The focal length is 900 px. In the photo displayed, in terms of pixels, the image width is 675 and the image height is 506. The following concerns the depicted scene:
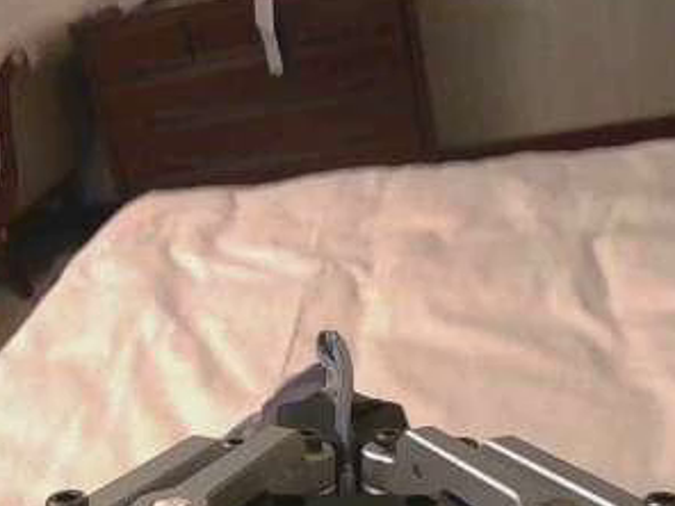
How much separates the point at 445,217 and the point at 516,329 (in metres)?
0.39

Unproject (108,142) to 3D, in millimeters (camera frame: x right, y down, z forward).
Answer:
(-819, -396, 3139)

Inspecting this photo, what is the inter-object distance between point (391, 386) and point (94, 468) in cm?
30.3

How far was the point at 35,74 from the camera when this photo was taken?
293.0 centimetres

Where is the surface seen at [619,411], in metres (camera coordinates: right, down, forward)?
(0.251, 0.141, 0.820)

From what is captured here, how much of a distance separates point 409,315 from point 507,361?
0.552 ft

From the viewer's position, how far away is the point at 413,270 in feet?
3.89

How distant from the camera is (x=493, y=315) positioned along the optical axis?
3.390 ft

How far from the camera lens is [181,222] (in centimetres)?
153.1

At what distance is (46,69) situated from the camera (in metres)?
3.00

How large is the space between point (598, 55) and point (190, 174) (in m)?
1.60

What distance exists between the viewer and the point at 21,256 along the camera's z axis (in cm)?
324.3

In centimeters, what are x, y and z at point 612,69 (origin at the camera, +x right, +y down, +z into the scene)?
(103.8, -69.9, 341.3)

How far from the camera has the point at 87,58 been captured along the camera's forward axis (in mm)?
3022

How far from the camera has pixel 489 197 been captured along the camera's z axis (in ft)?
4.61

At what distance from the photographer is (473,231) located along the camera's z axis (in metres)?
1.29

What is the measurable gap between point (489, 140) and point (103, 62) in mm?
1508

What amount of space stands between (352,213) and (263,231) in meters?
0.14
